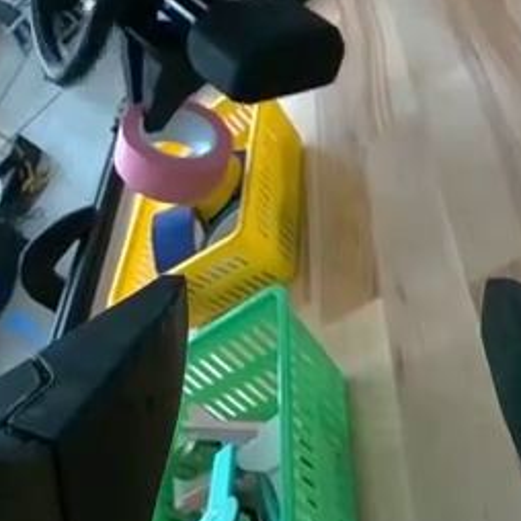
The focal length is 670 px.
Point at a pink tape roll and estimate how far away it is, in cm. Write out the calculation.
Position in the image: (175, 179)
Edge pixels: (117, 139), (227, 162)
Apparent size = √((227 − 117)² + (162 − 139)²) = 112 px
Real size ≈ 5.8 cm
Depth = focal length × real size / apparent size = 670 × 5.8 / 112 = 34.7 cm
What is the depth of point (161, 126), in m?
0.369
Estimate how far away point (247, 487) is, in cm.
27.8
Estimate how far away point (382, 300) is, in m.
0.327
